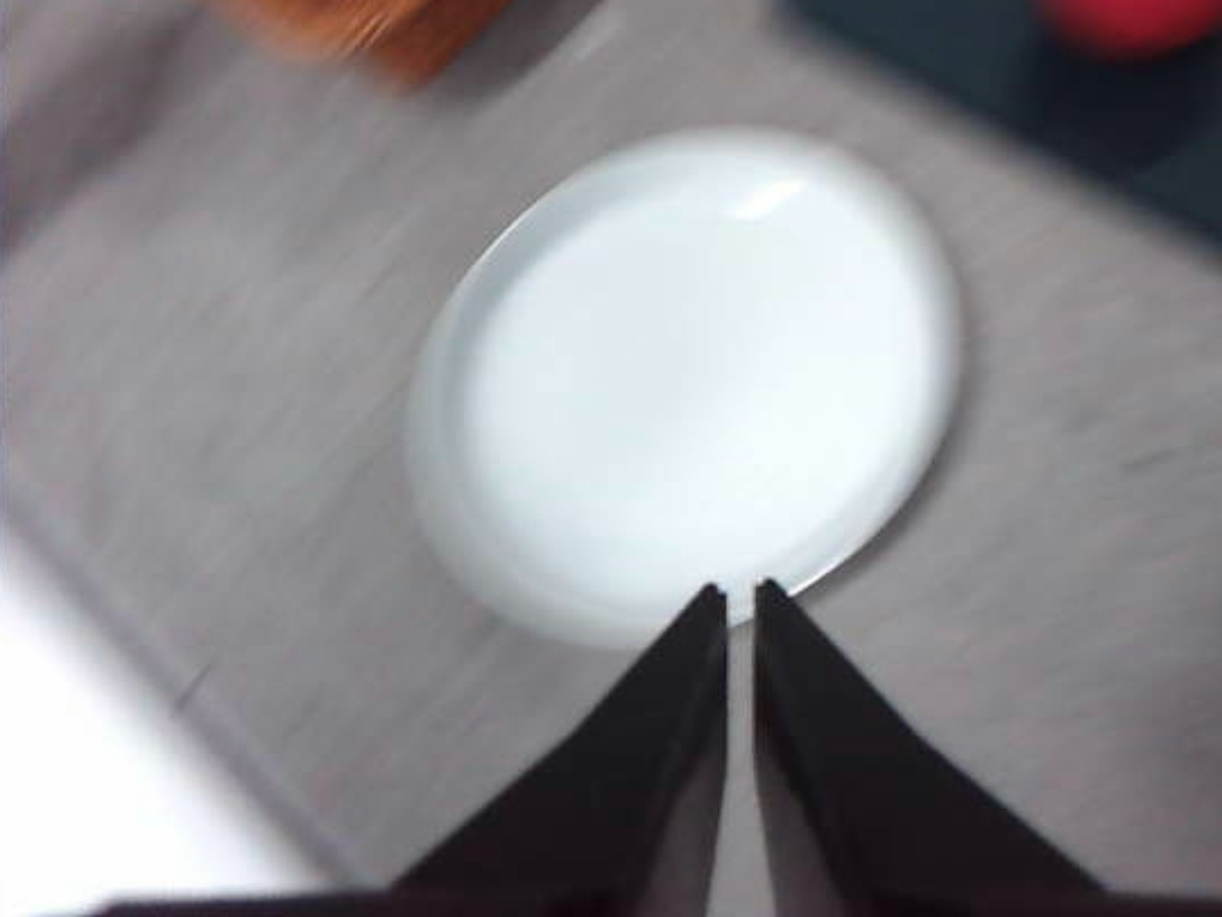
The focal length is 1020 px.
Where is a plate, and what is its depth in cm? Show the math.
Location: (689, 374)
Endpoints: (477, 595), (888, 184)
Size in the image = √((888 − 477)² + (595 − 184)²) = 581 px
True size ≈ 21.4 cm
Depth = focal length × true size ÷ size in the image = 1020 × 21.4 ÷ 581 = 37.6 cm
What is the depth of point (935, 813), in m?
0.074
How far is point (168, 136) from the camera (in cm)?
46.9
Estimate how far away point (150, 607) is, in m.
0.371
